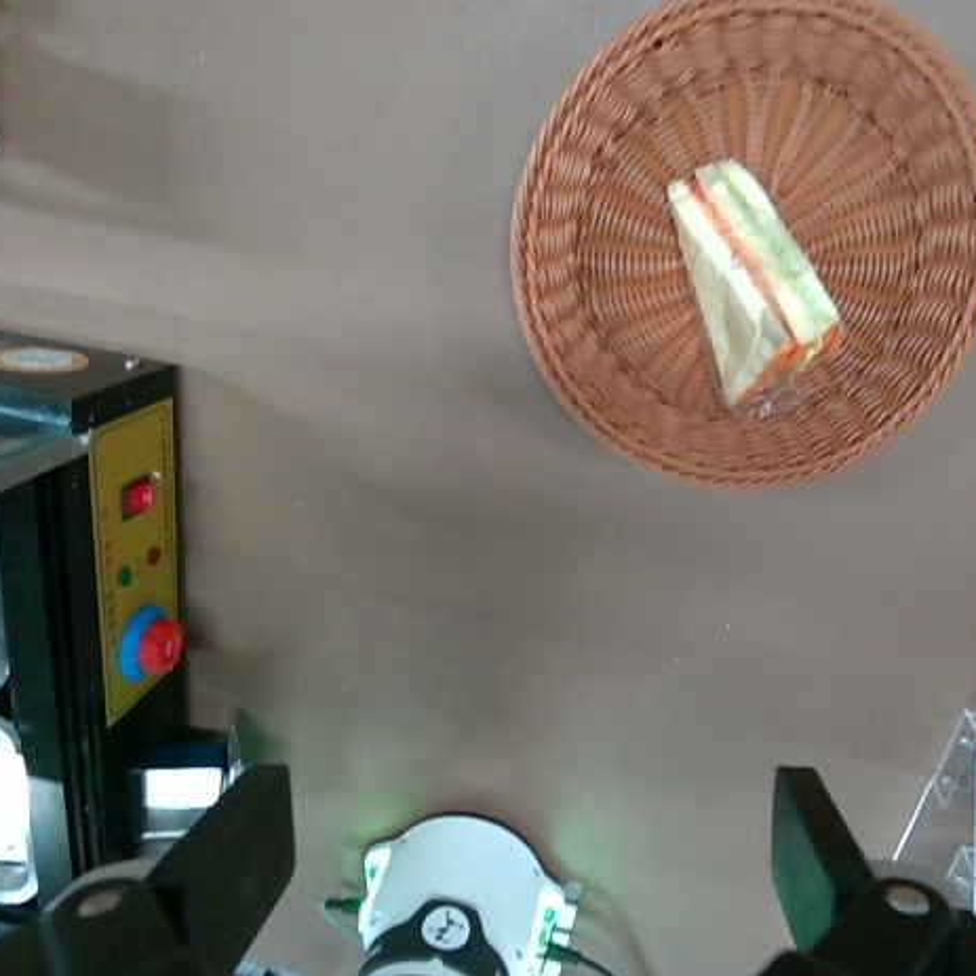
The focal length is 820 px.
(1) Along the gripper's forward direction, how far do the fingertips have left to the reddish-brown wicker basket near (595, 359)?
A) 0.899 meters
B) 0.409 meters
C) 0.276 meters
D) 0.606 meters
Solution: B)
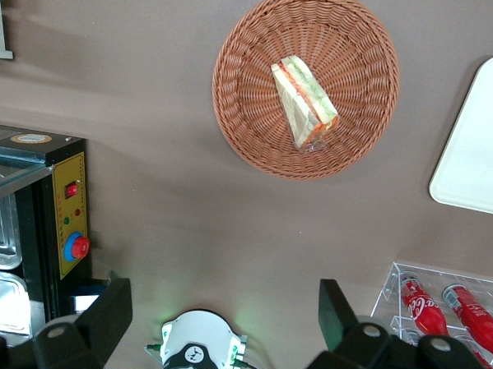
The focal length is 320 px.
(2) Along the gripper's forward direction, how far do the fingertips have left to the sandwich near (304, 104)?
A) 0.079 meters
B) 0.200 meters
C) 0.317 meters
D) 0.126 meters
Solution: C)
